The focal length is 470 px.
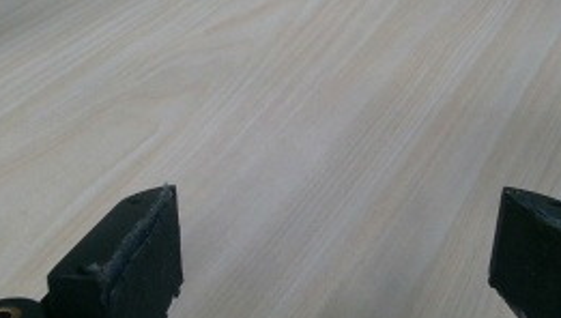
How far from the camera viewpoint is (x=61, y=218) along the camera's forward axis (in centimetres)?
17.6

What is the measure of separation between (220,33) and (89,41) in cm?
6.5

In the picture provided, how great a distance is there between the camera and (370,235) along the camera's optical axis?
171mm

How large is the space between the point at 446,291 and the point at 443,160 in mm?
59

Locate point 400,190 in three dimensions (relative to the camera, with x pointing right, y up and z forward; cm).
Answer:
(4.8, -1.3, 18.4)

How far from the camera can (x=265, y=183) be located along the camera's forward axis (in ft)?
0.61

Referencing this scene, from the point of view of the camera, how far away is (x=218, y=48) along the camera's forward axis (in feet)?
0.78

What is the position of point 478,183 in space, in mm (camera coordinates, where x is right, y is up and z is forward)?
(80, -10, 186)

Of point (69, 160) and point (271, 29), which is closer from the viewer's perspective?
point (69, 160)

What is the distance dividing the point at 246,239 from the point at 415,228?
64 mm

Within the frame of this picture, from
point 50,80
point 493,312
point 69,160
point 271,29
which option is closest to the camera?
point 493,312

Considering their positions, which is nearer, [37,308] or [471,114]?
[37,308]

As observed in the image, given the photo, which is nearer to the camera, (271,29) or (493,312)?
(493,312)

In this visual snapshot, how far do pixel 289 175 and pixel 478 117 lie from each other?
9.2 cm

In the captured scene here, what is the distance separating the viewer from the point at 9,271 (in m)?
0.16

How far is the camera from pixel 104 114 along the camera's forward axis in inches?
8.23

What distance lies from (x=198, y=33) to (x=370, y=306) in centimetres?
16.2

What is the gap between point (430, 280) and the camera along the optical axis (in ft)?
0.53

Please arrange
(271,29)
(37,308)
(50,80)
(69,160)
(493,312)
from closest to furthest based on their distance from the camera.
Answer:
(37,308)
(493,312)
(69,160)
(50,80)
(271,29)

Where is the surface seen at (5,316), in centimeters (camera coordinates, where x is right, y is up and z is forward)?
(-4.1, -2.3, 6.9)

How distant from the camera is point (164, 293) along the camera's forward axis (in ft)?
0.30

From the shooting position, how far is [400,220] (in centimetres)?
17.5

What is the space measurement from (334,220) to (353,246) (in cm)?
1.3
